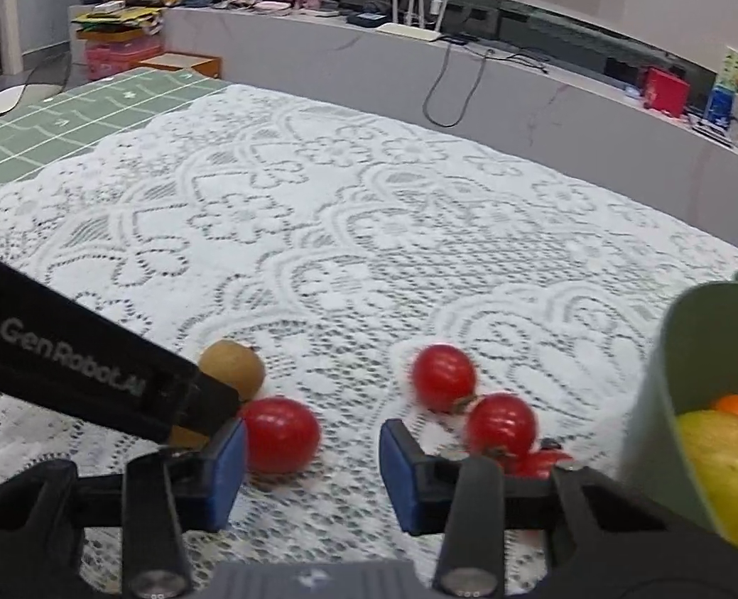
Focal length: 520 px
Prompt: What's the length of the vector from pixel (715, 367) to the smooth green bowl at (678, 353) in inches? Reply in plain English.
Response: About 1.6 inches, straight-line.

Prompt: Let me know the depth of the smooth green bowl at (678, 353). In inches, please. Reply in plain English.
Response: Its depth is about 7.6 inches.

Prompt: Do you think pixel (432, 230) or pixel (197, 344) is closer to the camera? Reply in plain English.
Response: It's pixel (197, 344).

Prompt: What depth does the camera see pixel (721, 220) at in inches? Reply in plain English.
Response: That's 56.2 inches.

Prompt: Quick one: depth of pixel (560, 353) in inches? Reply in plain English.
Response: Estimated at 11.0 inches.

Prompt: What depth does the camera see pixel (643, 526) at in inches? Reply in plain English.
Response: 2.8 inches or so.

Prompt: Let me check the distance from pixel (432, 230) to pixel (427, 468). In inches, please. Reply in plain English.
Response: Somewhere around 10.7 inches.

